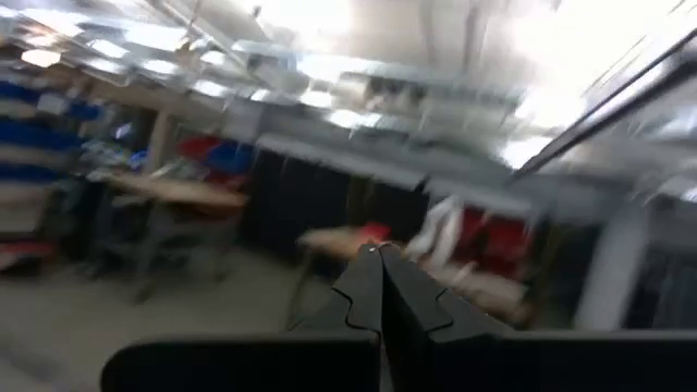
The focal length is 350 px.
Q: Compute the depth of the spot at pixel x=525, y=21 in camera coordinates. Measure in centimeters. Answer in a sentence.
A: The range from the camera to the spot at pixel x=525, y=21 is 278.3 centimeters.
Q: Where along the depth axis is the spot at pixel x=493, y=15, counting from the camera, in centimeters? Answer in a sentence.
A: The spot at pixel x=493, y=15 appears at a camera distance of 284.2 centimeters.
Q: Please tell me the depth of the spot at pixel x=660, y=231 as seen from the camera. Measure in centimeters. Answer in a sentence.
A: The spot at pixel x=660, y=231 lies at roughly 421.2 centimeters from the camera.
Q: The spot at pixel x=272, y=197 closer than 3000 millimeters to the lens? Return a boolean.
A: False
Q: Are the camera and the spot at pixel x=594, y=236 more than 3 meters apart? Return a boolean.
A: True
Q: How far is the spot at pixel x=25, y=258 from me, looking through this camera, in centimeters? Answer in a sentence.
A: Along the camera's viewing axis, the spot at pixel x=25, y=258 is 303.0 centimeters out.
